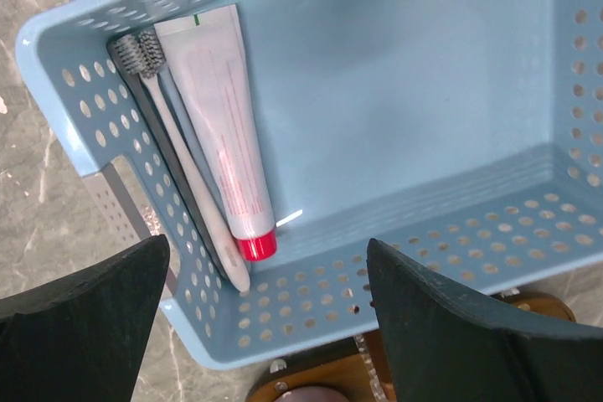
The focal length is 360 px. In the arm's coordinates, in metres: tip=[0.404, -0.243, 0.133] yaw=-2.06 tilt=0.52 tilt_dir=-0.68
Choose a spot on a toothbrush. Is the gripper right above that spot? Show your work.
Toothbrush: at (142, 54)
Spot straight below the gripper: (257, 176)
Offset right in the image ≈ -0.064 m
Offset up in the image ≈ 0.074 m
Image right, in the arm's axes = (cos(yaw), sin(yaw)) = (cos(-2.06), sin(-2.06)) = (-0.470, -0.883)
Image up, in the arm's axes = (-sin(yaw), cos(yaw)) = (0.883, -0.470)
Move = offset right × image right + offset up × image up = -0.064 × (-0.470, -0.883) + 0.074 × (0.883, -0.470) = (0.095, 0.022) m
New position = tip + move = (0.404, -0.243) + (0.095, 0.022) = (0.499, -0.221) m
Length of the move = √(0.095² + 0.022²) = 0.098 m
Lined up (within 0.02 m)? 0.098 ≥ 0.02, so no
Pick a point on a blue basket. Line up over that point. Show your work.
Blue basket: at (448, 146)
Spot straight below the gripper: (257, 176)
Offset right in the image ≈ 0.139 m
Offset up in the image ≈ 0.014 m
Image right, in the arm's axes = (cos(yaw), sin(yaw)) = (cos(-2.06), sin(-2.06)) = (-0.470, -0.883)
Image up, in the arm's axes = (-sin(yaw), cos(yaw)) = (0.883, -0.470)
Move = offset right × image right + offset up × image up = 0.139 × (-0.470, -0.883) + 0.014 × (0.883, -0.470) = (-0.053, -0.129) m
New position = tip + move = (0.404, -0.243) + (-0.053, -0.129) = (0.351, -0.372) m
Length of the move = √((-0.053)² + (-0.129)²) = 0.139 m
Lined up already (within 0.02 m)? 0.139 ≥ 0.02, so no
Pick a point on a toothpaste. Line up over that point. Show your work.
Toothpaste: at (199, 38)
Spot straight below the gripper: (257, 176)
Offset right in the image ≈ -0.033 m
Offset up in the image ≈ 0.082 m
Image right, in the arm's axes = (cos(yaw), sin(yaw)) = (cos(-2.06), sin(-2.06)) = (-0.470, -0.883)
Image up, in the arm's axes = (-sin(yaw), cos(yaw)) = (0.883, -0.470)
Move = offset right × image right + offset up × image up = -0.033 × (-0.470, -0.883) + 0.082 × (0.883, -0.470) = (0.088, -0.009) m
New position = tip + move = (0.404, -0.243) + (0.088, -0.009) = (0.492, -0.252) m
Length of the move = √(0.088² + (-0.009)²) = 0.088 m
Lined up already (within 0.02 m)? 0.088 ≥ 0.02, so no
